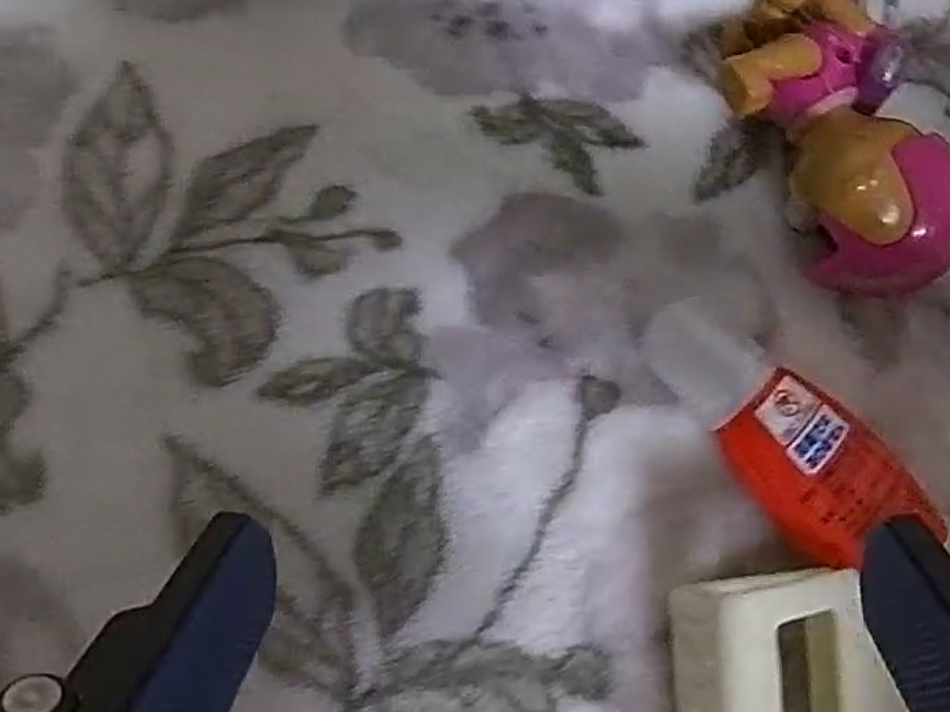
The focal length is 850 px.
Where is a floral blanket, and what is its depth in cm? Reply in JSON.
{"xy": [43, 66], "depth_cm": 16.9}
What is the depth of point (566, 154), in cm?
18.5
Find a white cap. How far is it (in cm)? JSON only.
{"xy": [709, 360], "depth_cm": 16.1}
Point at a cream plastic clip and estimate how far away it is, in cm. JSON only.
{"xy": [767, 708], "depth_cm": 12.8}
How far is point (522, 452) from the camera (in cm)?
16.5
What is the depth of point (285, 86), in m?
0.179
